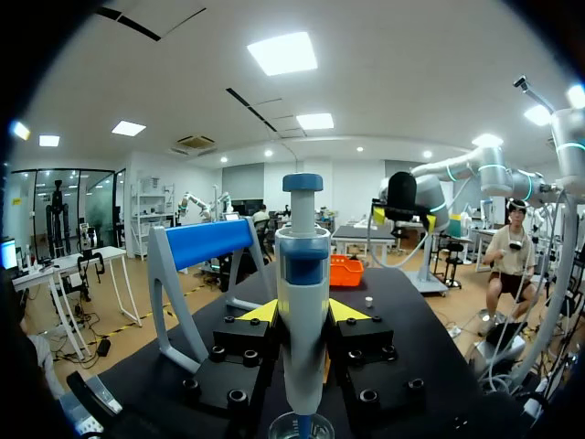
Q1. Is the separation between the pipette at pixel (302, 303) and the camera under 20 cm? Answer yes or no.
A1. yes

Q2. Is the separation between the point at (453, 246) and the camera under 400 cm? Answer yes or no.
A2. yes

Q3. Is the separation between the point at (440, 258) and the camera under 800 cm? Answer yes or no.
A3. yes

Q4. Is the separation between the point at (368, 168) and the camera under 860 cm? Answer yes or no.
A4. yes

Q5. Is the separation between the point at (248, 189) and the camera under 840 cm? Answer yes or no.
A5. yes

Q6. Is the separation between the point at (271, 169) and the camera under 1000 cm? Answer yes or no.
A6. yes

